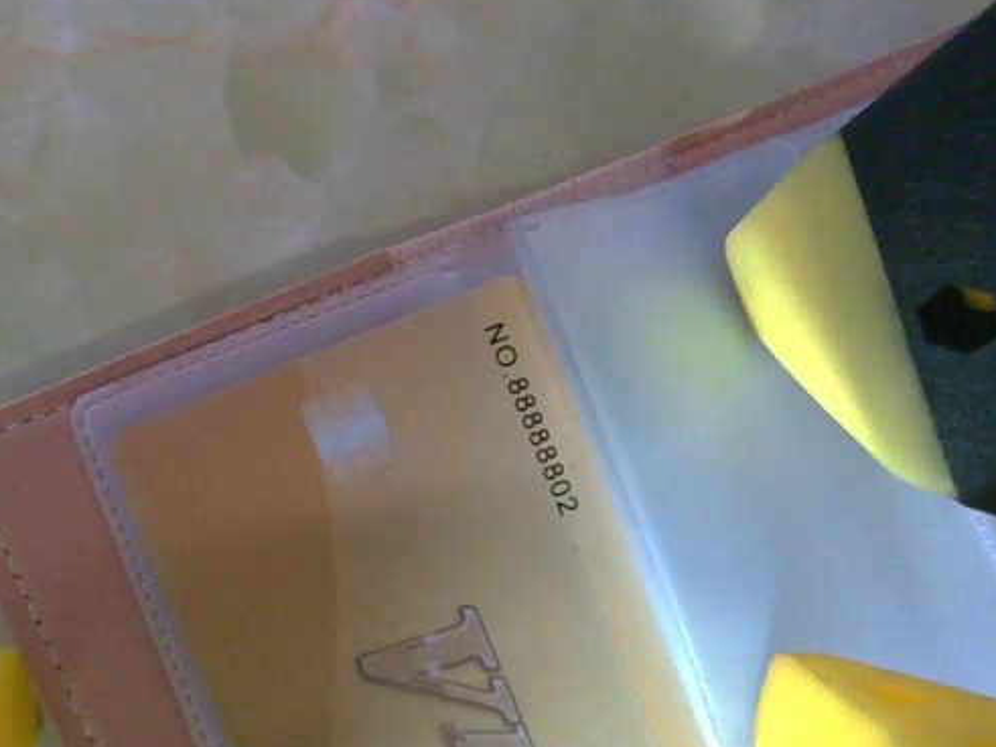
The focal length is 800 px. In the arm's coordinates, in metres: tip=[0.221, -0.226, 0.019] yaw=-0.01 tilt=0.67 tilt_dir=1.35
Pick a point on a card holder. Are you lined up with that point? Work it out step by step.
Card holder: at (35, 484)
Spot straight below the gripper: (394, 642)
Gap right in the image ≈ -0.043 m
Gap up in the image ≈ 0.019 m
Image right, in the arm's axes = (cos(yaw), sin(yaw)) = (cos(-0.01), sin(-0.01)) = (1.000, -0.010)
Image up, in the arm's axes = (-sin(yaw), cos(yaw)) = (0.010, 1.000)
Move = gap right * image right + gap up * image up = -0.043 * (1.000, -0.010) + 0.019 * (0.010, 1.000) = (-0.043, 0.019) m
New position = tip + move = (0.221, -0.226) + (-0.043, 0.019) = (0.178, -0.207) m
Length of the move = sqrt((-0.043)^2 + 0.019^2) = 0.047 m
Lined up (within 0.02 m)? 0.047 >= 0.02, so no
